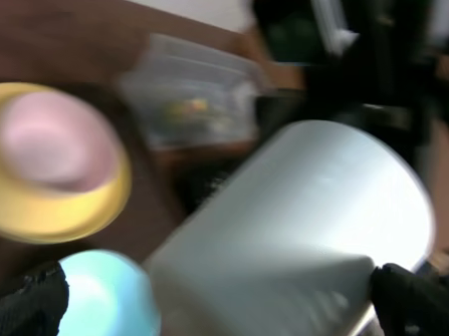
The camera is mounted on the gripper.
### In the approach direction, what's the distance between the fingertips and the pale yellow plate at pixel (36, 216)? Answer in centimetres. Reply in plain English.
Along the gripper's pointing direction, the pale yellow plate at pixel (36, 216) lies ahead of the fingertips by 19.4 centimetres.

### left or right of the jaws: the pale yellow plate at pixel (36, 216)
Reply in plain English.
From the hand's current position, the pale yellow plate at pixel (36, 216) is to the left.

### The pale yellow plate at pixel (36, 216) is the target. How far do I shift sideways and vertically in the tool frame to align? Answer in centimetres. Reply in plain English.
The in-plane displacement from the gripper axis to the pale yellow plate at pixel (36, 216) amounts to 17.7 centimetres left and 11.2 centimetres down.

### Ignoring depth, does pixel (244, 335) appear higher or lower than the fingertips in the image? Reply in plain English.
In the image, pixel (244, 335) appears lower than the fingertips.

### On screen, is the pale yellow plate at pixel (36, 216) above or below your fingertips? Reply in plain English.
The pale yellow plate at pixel (36, 216) appears above the fingertips in the camera image.

